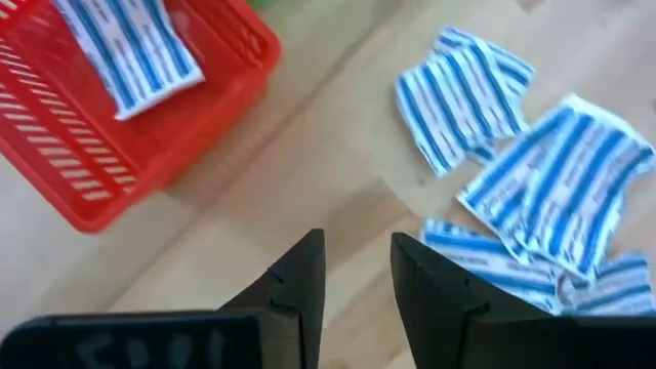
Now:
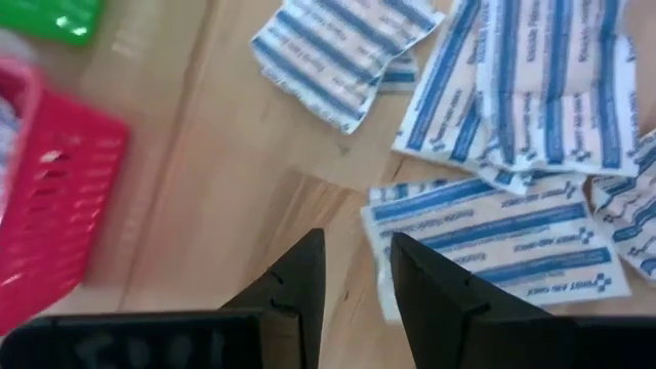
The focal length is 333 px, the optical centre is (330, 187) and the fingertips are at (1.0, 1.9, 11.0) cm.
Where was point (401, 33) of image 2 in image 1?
[497, 124]
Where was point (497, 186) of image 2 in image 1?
[511, 253]
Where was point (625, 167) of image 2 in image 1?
[589, 274]
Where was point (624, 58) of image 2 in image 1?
[616, 209]
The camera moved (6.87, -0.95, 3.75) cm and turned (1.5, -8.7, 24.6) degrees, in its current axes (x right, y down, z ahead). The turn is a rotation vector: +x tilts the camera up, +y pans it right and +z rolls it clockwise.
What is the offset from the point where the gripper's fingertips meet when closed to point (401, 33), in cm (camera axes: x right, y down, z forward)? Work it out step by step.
Match in image 1: (497, 124)
Lens distortion: small
Corrected for the turn = (497, 124) rotated by (-1.5, 8.7, -24.6) degrees = (518, 48)
Shift in x = 518 - 401 = 117 px
Pixels from centre = 518 - 330 = 188 px
Depth = (focal length * move right - pixels from centre * move ahead) / shift = (333 * 6.87 - 188 * 3.75) / 117 = (2287.71 - 705) / 117 = 1582.71 / 117 = 13.5 cm
Right of the camera = (x - centre x) * depth / focal length = (401 - 330) * 13.5 / 333 = 2.9 cm
Down from the camera = (y - centre y) * depth / focal length = (33 - 187) * 13.5 / 333 = -6.2 cm
Offset = (right, down, depth) - fingertips = (2.9, -6.2, 13.5) - (1.0, 1.9, 11.0) = (1.9, -8.1, 2.5) cm
Between the fingers? no
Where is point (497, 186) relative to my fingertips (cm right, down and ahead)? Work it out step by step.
Match in image 1: (511, 253)
Lens distortion: small
Corrected for the turn = (511, 253) rotated by (-1.5, 8.7, -24.6) degrees = (597, 167)
Shift in x = 597 - 497 = 100 px
Pixels from centre = 597 - 330 = 267 px
Depth = (focal length * move right - pixels from centre * move ahead) / shift = (333 * 6.87 - 267 * 3.75) / 100 = (2287.71 - 1001.25) / 100 = 1286.46 / 100 = 12.9 cm
Right of the camera = (x - centre x) * depth / focal length = (497 - 330) * 12.9 / 333 = 6.5 cm
Down from the camera = (y - centre y) * depth / focal length = (186 - 187) * 12.9 / 333 = 0.0 cm
Offset = (right, down, depth) - fingertips = (6.5, 0.0, 12.9) - (1.0, 1.9, 11.0) = (5.5, -1.9, 1.9) cm
Between the fingers? no
